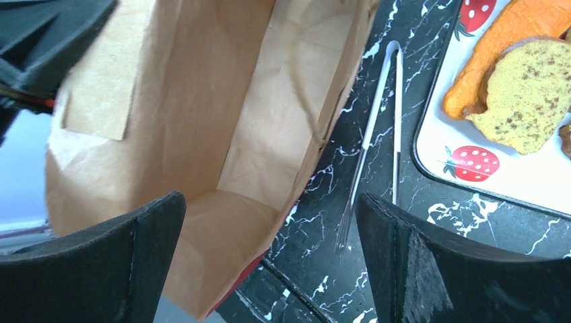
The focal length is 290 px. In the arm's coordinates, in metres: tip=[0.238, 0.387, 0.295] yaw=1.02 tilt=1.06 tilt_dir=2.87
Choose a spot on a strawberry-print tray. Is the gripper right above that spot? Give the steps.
Strawberry-print tray: pixel (512, 178)
Going straight down, the gripper lands at: (365, 197)
Error right in the image ~ 0.166 m
Error up in the image ~ 0.020 m
Image right, in the arm's axes = (cos(yaw), sin(yaw)) = (cos(1.02), sin(1.02)) = (0.523, 0.852)
Image up, in the arm's axes = (-sin(yaw), cos(yaw)) = (-0.852, 0.523)
Move = error right * image right + error up * image up = 0.166 * (0.523, 0.852) + 0.020 * (-0.852, 0.523) = (0.070, 0.152) m
Target = tip + move = (0.238, 0.387) + (0.070, 0.152) = (0.308, 0.539) m
Distance to move = sqrt(0.070**2 + 0.152**2) = 0.167 m
Lined up (within 0.02 m)? 0.167 >= 0.02, so no
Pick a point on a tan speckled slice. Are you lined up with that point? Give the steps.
Tan speckled slice: pixel (532, 94)
Going straight down, the gripper lands at: (365, 197)
Error right in the image ~ 0.180 m
Error up in the image ~ 0.102 m
Image right, in the arm's axes = (cos(yaw), sin(yaw)) = (cos(1.02), sin(1.02)) = (0.523, 0.852)
Image up, in the arm's axes = (-sin(yaw), cos(yaw)) = (-0.852, 0.523)
Move = error right * image right + error up * image up = 0.180 * (0.523, 0.852) + 0.102 * (-0.852, 0.523) = (0.007, 0.207) m
Target = tip + move = (0.238, 0.387) + (0.007, 0.207) = (0.245, 0.594) m
Distance to move = sqrt(0.007**2 + 0.207**2) = 0.207 m
Lined up (within 0.02 m)? 0.207 >= 0.02, so no
